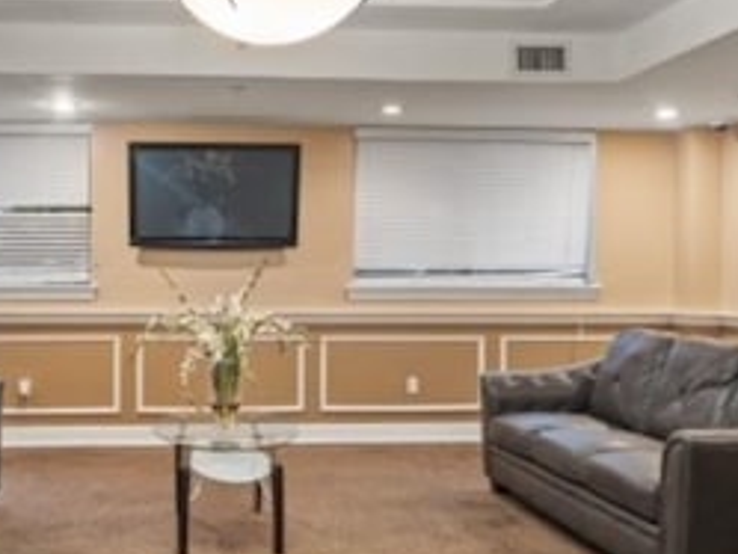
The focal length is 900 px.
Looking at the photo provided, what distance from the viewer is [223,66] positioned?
16.2 feet

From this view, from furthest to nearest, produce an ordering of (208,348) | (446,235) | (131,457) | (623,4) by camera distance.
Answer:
(446,235)
(131,457)
(623,4)
(208,348)

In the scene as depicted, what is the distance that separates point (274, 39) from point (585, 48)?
2818mm

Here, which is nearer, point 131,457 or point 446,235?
point 131,457

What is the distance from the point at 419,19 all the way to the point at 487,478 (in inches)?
104

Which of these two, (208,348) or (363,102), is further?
(363,102)

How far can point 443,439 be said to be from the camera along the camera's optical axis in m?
6.72

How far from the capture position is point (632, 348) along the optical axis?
514 cm

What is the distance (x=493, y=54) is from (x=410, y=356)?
2342mm

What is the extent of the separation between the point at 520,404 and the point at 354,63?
6.98 feet

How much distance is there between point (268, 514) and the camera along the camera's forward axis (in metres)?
4.56

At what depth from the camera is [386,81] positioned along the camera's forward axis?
5.28m

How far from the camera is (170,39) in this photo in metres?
4.86

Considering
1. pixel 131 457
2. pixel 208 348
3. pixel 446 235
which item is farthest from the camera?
pixel 446 235

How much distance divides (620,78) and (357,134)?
6.49 ft

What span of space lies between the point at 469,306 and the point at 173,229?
226 cm

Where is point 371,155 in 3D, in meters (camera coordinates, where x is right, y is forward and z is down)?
(-0.01, 6.72, -0.89)

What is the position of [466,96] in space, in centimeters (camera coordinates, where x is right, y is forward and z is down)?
(57, 576, -112)

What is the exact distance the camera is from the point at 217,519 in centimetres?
439

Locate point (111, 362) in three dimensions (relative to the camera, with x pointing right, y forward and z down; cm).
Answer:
(-185, 623, 61)

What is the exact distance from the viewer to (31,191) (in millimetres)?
6170

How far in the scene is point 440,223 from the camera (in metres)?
6.86

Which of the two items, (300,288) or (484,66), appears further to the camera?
(300,288)
